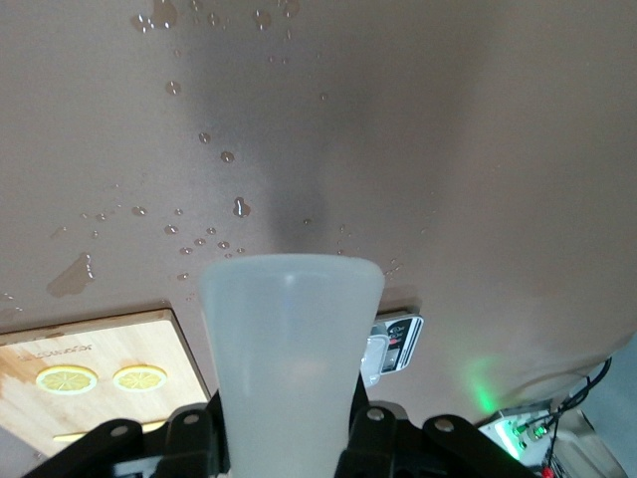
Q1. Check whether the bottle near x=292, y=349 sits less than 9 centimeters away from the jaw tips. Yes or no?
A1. Yes.

